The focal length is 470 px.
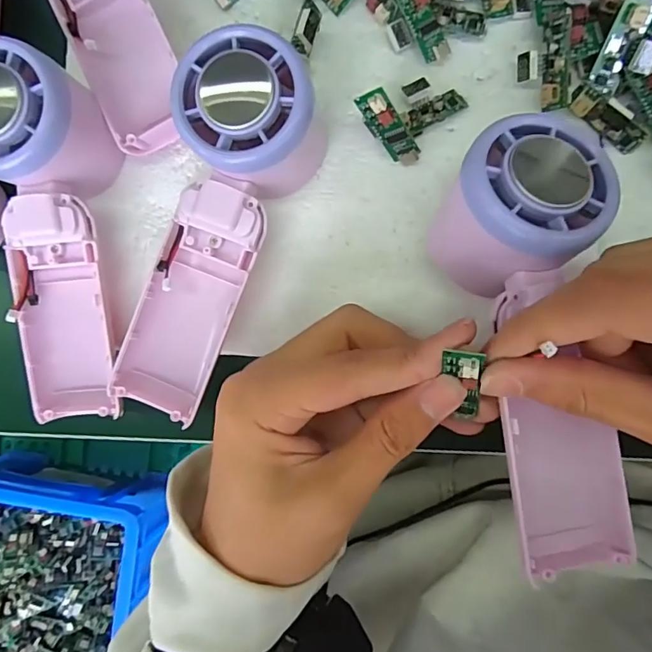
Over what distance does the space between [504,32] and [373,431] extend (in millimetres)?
199

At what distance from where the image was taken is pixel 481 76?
0.223 meters

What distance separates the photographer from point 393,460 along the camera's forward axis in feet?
0.567

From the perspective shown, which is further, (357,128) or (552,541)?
(357,128)

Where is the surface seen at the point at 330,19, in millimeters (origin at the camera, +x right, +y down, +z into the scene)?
(2, -154, 230)

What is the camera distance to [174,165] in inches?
9.47

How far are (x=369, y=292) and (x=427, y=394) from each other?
0.243ft

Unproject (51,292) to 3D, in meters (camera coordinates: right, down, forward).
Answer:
(-0.134, -0.017, 0.237)

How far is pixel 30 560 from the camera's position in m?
0.517

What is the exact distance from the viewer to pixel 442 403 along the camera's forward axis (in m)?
0.174

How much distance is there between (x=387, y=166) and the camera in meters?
0.227

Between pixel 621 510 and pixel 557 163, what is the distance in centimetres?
13.1

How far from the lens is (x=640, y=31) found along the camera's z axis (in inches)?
7.65

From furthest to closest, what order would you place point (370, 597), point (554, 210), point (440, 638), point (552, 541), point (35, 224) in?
point (370, 597) > point (440, 638) > point (35, 224) > point (552, 541) > point (554, 210)

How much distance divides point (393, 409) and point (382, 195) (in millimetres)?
109

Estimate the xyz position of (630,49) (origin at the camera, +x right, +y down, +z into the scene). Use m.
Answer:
(0.135, -0.123, 0.199)

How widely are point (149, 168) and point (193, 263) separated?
6.1 centimetres

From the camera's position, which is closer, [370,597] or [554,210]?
[554,210]

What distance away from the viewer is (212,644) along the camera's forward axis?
0.193 metres

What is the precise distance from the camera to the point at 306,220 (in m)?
0.232

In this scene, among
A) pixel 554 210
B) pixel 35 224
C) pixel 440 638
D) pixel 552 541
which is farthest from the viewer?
pixel 440 638

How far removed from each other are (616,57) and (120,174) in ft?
0.796
